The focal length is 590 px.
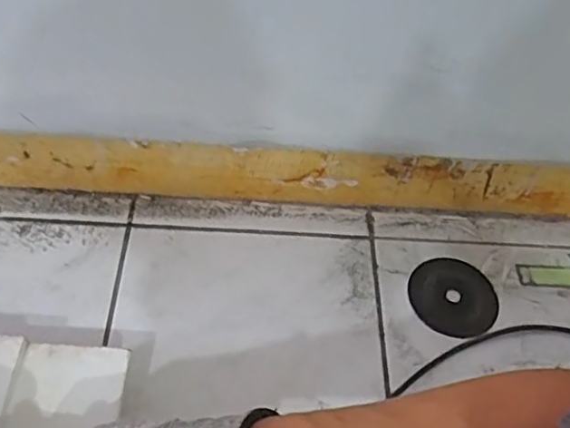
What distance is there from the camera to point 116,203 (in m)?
0.739

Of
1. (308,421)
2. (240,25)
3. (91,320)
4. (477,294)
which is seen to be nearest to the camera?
(308,421)

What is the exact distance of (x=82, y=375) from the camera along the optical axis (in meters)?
0.546

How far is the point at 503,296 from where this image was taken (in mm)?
706

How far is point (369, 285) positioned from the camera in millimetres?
700

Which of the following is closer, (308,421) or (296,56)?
(308,421)

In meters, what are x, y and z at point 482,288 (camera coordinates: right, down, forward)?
(0.235, 0.089, 0.711)

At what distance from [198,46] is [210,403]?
0.361 m

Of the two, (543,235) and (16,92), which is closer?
(16,92)

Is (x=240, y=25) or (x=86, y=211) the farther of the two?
(x=86, y=211)

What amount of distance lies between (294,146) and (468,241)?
256 millimetres

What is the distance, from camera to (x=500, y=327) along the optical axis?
2.223 ft

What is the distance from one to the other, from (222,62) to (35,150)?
0.261 metres

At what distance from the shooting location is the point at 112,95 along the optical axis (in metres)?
0.616

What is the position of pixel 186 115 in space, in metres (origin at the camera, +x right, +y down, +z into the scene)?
(-0.107, -0.107, 0.639)

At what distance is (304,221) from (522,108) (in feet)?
0.921

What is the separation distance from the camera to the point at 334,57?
0.588m

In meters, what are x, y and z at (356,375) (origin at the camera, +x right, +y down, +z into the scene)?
(0.075, 0.171, 0.628)

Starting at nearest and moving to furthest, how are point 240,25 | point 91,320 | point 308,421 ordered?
point 308,421 < point 240,25 < point 91,320

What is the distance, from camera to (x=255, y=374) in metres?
0.624

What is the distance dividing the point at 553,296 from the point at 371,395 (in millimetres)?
268

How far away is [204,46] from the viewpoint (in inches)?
22.78

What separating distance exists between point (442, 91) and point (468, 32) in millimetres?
83
